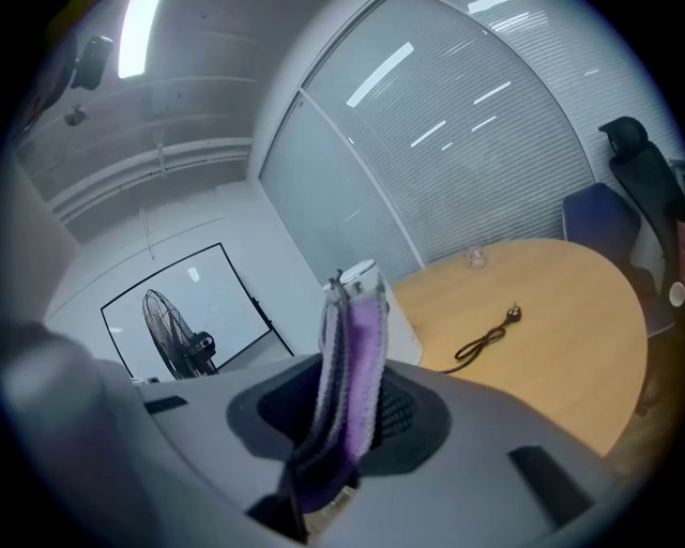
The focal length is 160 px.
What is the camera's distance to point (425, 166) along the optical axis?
0.72 metres

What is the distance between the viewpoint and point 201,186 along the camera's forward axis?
1.46 m

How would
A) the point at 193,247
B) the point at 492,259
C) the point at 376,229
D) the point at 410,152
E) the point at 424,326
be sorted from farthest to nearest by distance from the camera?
the point at 193,247 → the point at 376,229 → the point at 410,152 → the point at 492,259 → the point at 424,326

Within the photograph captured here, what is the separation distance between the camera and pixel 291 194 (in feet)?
4.73

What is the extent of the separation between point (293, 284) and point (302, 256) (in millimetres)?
330

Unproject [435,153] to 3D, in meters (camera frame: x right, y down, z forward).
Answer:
(0.471, -0.616, 0.654)

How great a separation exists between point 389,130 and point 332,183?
0.55 m

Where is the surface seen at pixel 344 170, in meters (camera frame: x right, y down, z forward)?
(0.004, -0.716, 1.018)

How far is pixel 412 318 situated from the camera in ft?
1.71

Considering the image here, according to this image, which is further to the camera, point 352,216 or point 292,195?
point 292,195

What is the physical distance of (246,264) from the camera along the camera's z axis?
5.032 feet

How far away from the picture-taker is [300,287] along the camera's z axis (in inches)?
66.77

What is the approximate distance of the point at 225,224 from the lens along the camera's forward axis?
152.7 cm

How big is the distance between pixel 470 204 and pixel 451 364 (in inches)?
31.09

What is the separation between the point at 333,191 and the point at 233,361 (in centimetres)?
166.1

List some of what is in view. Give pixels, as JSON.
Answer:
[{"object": "purple cloth", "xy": [348, 397]}]

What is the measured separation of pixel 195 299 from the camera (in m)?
1.01
